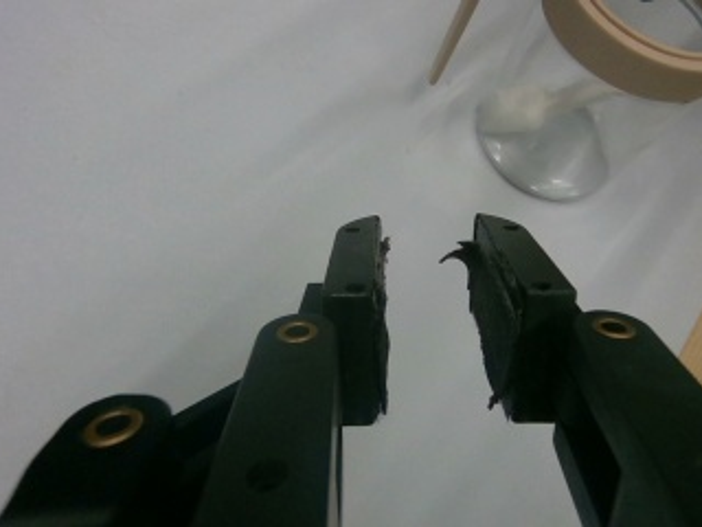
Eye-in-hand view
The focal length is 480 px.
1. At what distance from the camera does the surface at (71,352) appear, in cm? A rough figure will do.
around 18 cm
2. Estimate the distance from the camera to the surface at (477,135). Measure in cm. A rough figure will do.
around 25 cm
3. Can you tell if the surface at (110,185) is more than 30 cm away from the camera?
no
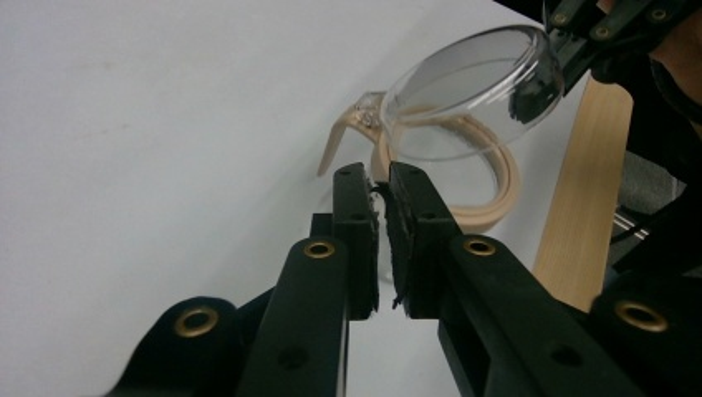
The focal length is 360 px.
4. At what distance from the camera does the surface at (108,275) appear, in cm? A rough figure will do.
around 21 cm
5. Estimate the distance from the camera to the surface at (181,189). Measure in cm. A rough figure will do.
around 25 cm
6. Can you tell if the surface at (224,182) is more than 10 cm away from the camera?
yes
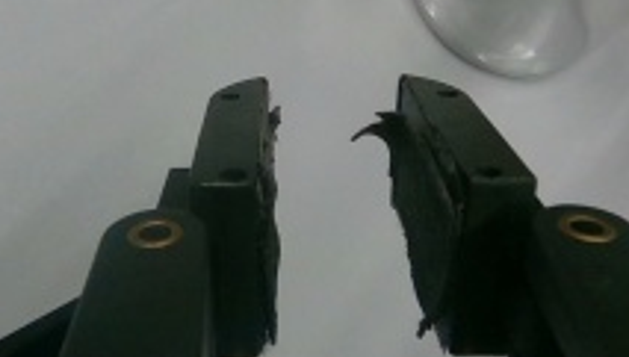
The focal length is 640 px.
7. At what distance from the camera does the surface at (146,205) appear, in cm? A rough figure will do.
around 19 cm
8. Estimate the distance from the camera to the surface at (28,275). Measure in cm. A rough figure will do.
around 17 cm
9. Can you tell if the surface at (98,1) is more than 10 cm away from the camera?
yes
